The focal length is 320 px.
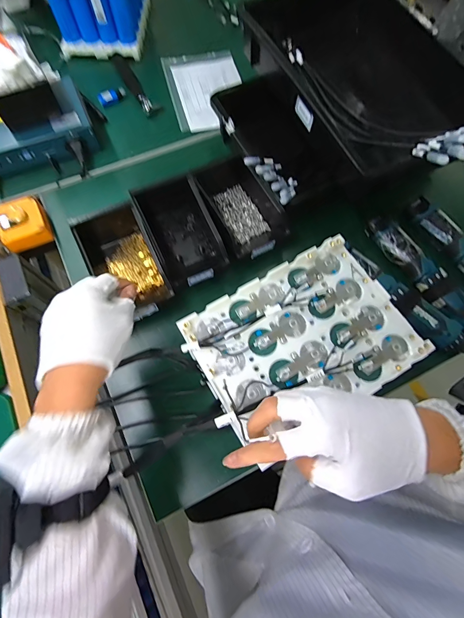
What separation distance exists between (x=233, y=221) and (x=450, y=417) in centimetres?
44.1

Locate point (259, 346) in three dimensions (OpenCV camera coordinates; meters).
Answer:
(0.031, 0.042, 0.362)

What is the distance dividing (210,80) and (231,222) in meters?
0.385

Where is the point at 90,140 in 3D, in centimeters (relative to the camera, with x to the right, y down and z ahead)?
(-27.9, -33.2, 63.0)

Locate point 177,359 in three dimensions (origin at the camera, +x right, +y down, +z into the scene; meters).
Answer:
(-0.063, 0.059, 0.371)

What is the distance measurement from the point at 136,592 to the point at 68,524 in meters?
0.598

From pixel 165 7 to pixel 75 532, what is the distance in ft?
4.536

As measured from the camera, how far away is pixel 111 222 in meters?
0.559

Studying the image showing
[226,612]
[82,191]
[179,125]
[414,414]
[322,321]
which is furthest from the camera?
[179,125]

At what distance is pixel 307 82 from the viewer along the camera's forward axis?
59.2 centimetres

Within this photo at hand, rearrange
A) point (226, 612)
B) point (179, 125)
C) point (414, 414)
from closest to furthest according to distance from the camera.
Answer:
1. point (414, 414)
2. point (226, 612)
3. point (179, 125)

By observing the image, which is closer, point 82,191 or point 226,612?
point 226,612

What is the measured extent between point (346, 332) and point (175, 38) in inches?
47.55

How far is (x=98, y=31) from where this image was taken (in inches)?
27.87

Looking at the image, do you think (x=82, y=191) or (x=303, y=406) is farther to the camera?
(x=82, y=191)

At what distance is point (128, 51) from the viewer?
2.403 ft

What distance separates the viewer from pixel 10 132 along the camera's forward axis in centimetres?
57.3

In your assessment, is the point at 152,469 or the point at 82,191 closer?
the point at 152,469

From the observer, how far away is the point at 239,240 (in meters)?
0.571

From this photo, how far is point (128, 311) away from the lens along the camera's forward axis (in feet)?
1.093

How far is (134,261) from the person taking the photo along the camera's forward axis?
0.554 meters

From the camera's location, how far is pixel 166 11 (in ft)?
3.383
